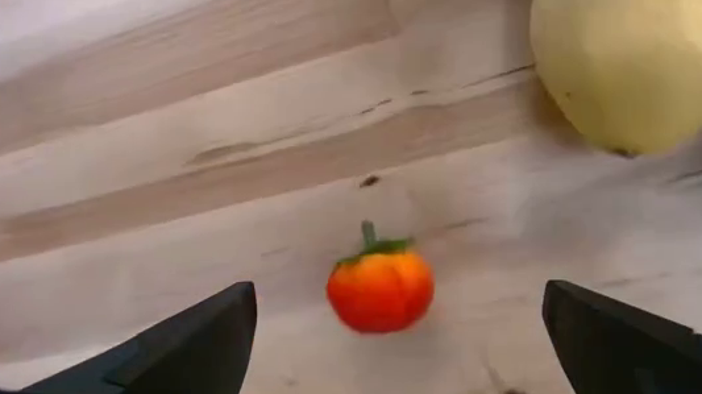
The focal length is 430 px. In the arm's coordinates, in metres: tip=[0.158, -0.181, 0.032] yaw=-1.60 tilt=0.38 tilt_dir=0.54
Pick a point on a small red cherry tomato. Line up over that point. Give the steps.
Small red cherry tomato: pixel (382, 287)
Spot straight below the gripper: (416, 286)
Gap right in the image ≈ -0.010 m
Gap up in the image ≈ 0.000 m
Image right, in the arm's axes = (cos(yaw), sin(yaw)) = (cos(-1.60), sin(-1.60)) = (-0.029, -1.000)
Image up, in the arm's axes = (-sin(yaw), cos(yaw)) = (1.000, -0.029)
Move = gap right × image right + gap up × image up = -0.010 × (-0.029, -1.000) + 0.000 × (1.000, -0.029) = (0.000, 0.010) m
New position = tip + move = (0.158, -0.181) + (0.000, 0.010) = (0.158, -0.171) m
Length of the move = √(0.000² + 0.010²) = 0.010 m
Lined up already (within 0.02 m)? 0.010 < 0.02, so yes
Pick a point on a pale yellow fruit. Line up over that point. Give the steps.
Pale yellow fruit: pixel (649, 59)
Spot straight below the gripper: (416, 286)
Gap right in the image ≈ 0.053 m
Gap up in the image ≈ 0.057 m
Image right, in the arm's axes = (cos(yaw), sin(yaw)) = (cos(-1.60), sin(-1.60)) = (-0.029, -1.000)
Image up, in the arm's axes = (-sin(yaw), cos(yaw)) = (1.000, -0.029)
Move = gap right × image right + gap up × image up = 0.053 × (-0.029, -1.000) + 0.057 × (1.000, -0.029) = (0.055, -0.055) m
New position = tip + move = (0.158, -0.181) + (0.055, -0.055) = (0.213, -0.236) m
Length of the move = √(0.055² + (-0.055)²) = 0.078 m
Lined up already (within 0.02 m)? 0.078 ≥ 0.02, so no
